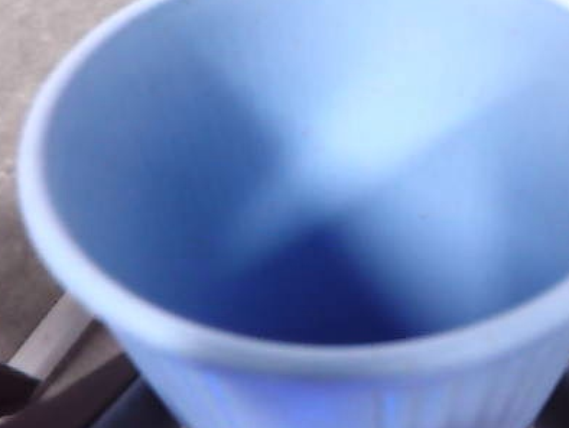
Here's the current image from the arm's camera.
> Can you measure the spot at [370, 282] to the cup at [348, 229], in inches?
I'd say 0.6 inches.
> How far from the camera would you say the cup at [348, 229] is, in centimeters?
Roughly 13.4 centimeters from the viewpoint.
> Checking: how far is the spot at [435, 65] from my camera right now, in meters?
0.108 meters.
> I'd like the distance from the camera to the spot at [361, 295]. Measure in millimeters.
About 143 millimeters from the camera.
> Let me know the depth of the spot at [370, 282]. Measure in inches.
Its depth is about 5.5 inches.
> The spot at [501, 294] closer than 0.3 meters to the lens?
Yes.
